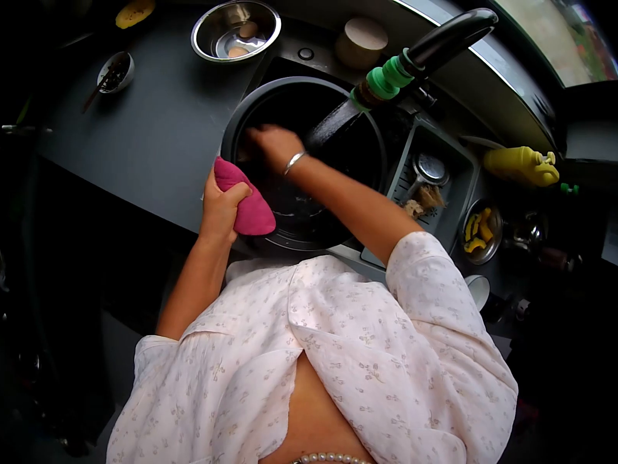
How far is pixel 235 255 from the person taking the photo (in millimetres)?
637

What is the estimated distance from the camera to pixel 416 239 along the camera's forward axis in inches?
10.62

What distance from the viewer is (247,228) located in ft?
1.124

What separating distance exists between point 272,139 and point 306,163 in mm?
73

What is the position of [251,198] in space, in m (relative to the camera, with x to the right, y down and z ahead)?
(-0.087, -0.051, 0.351)

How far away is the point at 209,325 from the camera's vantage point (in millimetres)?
206

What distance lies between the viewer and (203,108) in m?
0.449

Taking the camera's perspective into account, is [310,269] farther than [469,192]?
No

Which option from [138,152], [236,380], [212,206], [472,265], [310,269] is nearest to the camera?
[236,380]

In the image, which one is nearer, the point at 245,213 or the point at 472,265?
the point at 245,213

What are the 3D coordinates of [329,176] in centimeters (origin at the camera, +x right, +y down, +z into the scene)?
(3.2, -8.5, 36.1)

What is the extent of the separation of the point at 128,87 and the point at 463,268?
106.8 cm

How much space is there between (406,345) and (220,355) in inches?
6.25

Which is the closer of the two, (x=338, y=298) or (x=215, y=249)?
(x=338, y=298)

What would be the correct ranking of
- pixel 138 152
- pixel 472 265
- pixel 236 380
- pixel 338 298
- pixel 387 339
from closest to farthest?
1. pixel 236 380
2. pixel 387 339
3. pixel 338 298
4. pixel 138 152
5. pixel 472 265

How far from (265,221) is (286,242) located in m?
0.053

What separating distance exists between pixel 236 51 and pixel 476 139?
0.648m

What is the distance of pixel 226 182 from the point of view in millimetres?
326

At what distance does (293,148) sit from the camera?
39.5 cm

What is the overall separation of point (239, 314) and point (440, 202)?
0.587 meters

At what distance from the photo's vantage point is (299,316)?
9.13 inches

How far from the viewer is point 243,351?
0.616 ft

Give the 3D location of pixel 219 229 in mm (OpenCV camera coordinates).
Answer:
(-124, -3, 314)
